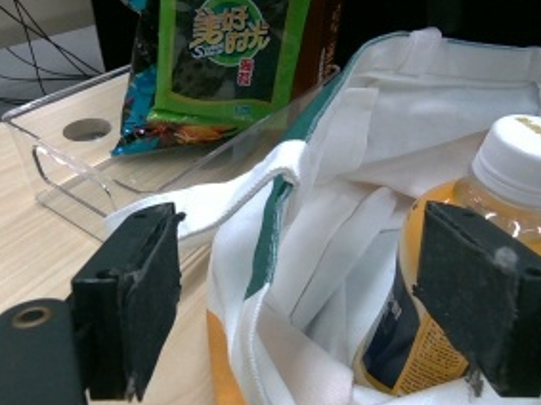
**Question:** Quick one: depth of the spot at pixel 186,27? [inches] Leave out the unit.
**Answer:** 12.5

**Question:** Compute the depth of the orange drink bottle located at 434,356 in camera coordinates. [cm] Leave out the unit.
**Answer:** 17.0

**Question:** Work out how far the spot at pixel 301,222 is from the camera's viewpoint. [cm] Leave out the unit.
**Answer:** 31.0

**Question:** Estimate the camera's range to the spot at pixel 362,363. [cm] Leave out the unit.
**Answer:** 22.0

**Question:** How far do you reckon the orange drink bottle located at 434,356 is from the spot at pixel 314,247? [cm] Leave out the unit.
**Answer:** 13.8

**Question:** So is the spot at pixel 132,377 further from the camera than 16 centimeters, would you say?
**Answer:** No.

